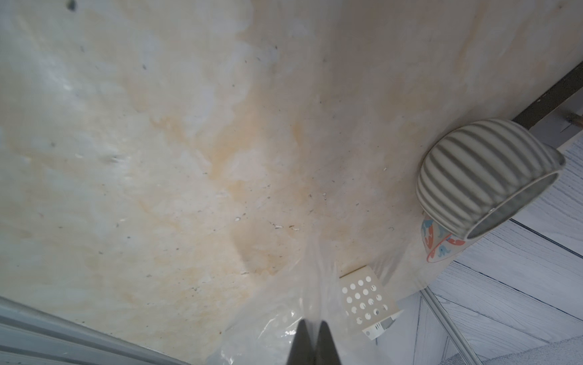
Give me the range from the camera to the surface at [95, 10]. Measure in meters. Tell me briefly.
Seen from the camera, the surface at [95, 10] lies at a depth of 0.089 meters.
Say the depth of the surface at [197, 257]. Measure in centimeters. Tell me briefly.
The surface at [197, 257] has a depth from the camera of 20.0 centimeters.
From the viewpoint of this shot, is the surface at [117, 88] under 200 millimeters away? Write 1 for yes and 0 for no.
1
